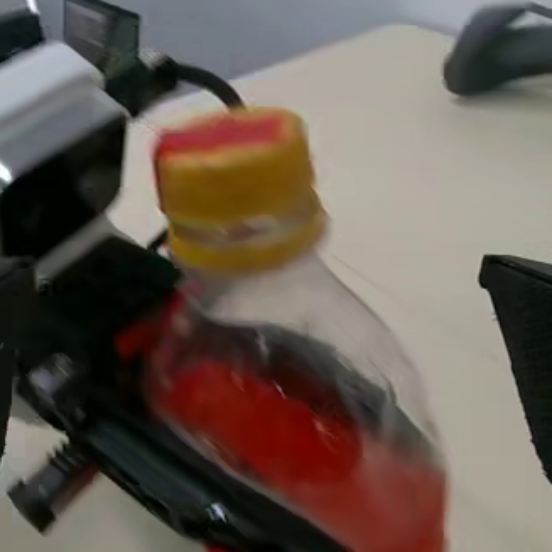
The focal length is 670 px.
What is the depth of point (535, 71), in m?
0.599
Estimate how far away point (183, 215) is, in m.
0.123
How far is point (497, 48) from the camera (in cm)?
58.8
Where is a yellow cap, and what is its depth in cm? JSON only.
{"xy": [240, 205], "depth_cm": 11.5}
